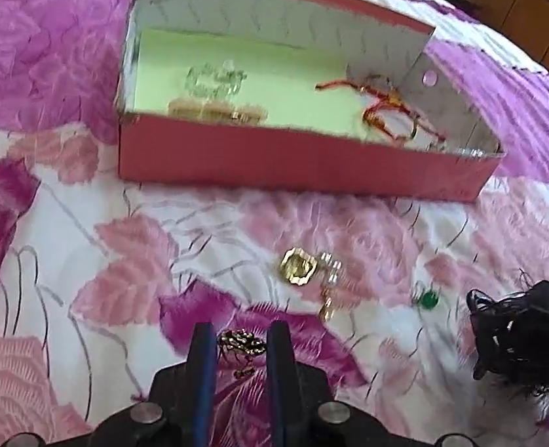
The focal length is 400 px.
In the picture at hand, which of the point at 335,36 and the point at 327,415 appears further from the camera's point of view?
the point at 335,36

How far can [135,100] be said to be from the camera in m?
0.258

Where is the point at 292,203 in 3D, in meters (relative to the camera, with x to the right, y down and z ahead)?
(0.011, -0.012, 0.235)

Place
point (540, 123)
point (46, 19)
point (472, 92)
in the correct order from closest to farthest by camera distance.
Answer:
point (46, 19) → point (472, 92) → point (540, 123)

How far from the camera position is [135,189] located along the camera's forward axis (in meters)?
0.202

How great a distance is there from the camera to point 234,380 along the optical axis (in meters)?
0.148

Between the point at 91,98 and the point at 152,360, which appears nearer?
the point at 152,360

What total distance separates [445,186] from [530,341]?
0.533ft

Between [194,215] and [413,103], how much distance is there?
0.278 metres

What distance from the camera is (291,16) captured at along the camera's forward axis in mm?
311

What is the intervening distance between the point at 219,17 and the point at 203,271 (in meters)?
0.225

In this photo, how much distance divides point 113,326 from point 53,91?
18.3 centimetres

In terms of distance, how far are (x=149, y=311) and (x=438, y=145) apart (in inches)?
11.44

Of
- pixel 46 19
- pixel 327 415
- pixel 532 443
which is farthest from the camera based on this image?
pixel 46 19

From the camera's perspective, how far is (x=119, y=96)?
0.598 feet

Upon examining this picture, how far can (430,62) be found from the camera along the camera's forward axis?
35.1 centimetres

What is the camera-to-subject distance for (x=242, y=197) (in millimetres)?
225

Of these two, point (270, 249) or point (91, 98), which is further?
point (91, 98)

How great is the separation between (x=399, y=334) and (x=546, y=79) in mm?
982

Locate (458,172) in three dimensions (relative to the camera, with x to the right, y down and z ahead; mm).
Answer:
(131, -36, 263)

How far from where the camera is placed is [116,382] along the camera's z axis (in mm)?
130

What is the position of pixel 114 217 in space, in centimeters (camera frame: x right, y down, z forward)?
(-7.7, -0.3, 18.4)

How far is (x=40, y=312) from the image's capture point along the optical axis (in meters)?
0.134
